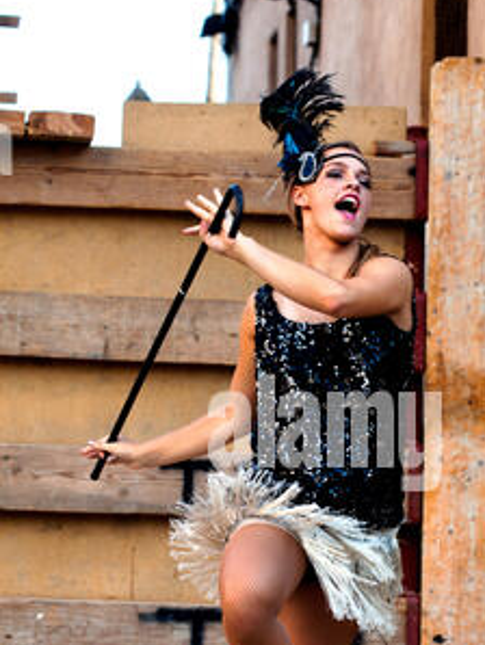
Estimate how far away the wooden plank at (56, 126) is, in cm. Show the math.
Endpoints: (25, 125), (95, 130)
Real size ≈ 28.3 cm
Apparent size = √((95 - 25)² + (130 - 125)²) = 70 px
Focal length ≈ 3010 px
Depth = focal length × real size / apparent size = 3010 × 28.3 / 70 = 1216.9 cm
